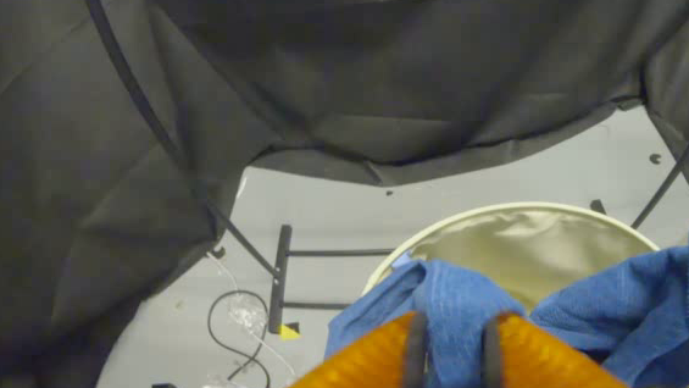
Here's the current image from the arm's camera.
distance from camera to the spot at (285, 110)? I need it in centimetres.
The depth is 113.2 centimetres.
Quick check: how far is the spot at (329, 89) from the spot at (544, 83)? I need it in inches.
I'd say 24.6 inches.
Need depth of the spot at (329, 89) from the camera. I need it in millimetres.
About 1047 millimetres.
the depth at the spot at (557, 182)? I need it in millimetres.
Maybe 1096 millimetres.
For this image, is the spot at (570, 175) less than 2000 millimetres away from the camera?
yes
